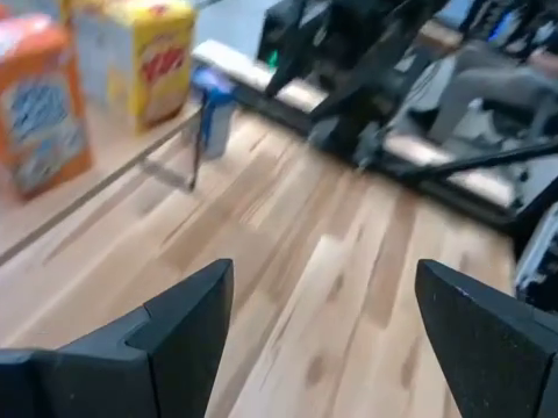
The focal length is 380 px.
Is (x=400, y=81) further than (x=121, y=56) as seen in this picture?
Yes

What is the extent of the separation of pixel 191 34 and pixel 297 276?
31.9 cm

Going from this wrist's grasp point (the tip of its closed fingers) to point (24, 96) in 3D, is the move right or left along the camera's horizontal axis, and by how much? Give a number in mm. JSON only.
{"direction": "left", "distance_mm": 191}

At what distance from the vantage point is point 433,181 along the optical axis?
27.89 inches

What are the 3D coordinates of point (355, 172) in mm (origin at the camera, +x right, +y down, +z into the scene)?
(143, -68, 701)

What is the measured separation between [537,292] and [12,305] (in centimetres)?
79.7

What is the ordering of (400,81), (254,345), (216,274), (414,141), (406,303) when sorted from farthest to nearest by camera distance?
(414,141)
(406,303)
(254,345)
(400,81)
(216,274)

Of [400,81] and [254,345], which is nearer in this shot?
[400,81]

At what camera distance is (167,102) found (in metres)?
0.413

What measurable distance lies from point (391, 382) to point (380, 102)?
0.328 m

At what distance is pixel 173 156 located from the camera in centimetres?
61.2

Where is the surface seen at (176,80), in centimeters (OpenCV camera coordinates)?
(-10.8, -13.5, 40.2)

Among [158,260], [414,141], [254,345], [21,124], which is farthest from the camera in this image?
[414,141]

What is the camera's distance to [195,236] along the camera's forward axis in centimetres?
51.8

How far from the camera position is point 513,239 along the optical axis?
67.6 cm

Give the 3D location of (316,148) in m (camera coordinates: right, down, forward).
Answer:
(0.073, -0.117, 0.722)

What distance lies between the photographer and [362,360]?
1.487ft

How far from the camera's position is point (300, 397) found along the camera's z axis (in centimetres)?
40.7

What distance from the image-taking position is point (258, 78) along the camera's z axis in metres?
0.819

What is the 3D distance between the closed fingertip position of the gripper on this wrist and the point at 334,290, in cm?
41.8

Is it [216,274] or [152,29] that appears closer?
[216,274]

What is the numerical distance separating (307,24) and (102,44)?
8.26 inches

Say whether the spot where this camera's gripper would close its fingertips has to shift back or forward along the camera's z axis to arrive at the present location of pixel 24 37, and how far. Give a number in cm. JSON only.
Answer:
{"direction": "forward", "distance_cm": 15.1}

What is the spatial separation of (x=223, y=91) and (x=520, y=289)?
1.860ft

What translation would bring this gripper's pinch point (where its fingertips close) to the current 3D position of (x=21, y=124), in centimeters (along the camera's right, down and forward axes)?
(-20.0, -8.1, 16.8)

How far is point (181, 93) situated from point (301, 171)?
29.1 centimetres

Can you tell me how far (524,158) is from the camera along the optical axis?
0.582 metres
